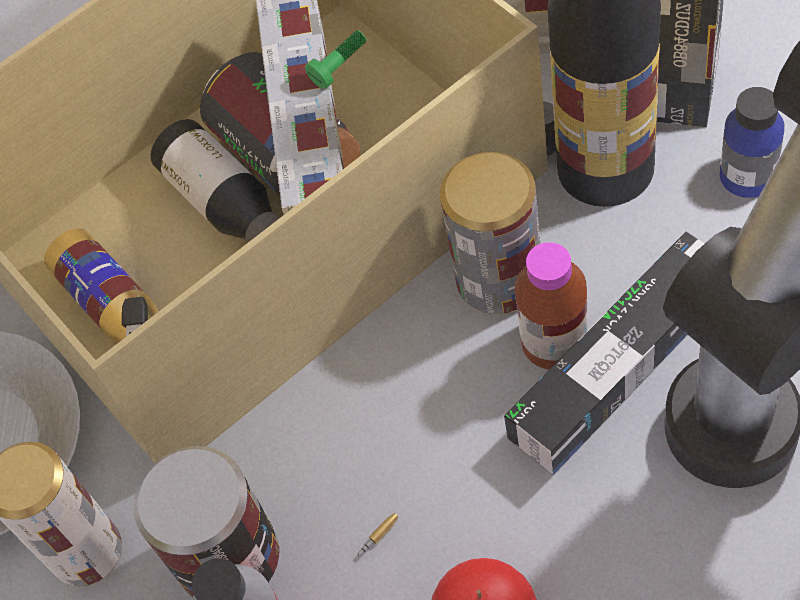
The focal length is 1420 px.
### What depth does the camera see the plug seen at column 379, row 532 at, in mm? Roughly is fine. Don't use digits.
Nine hundred eighty-three millimetres

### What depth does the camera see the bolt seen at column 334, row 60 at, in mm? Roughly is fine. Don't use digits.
One thousand thirty-eight millimetres

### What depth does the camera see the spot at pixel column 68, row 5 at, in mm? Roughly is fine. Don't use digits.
One thousand two hundred eighty-seven millimetres

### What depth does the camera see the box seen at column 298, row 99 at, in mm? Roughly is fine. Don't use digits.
One thousand forty-five millimetres

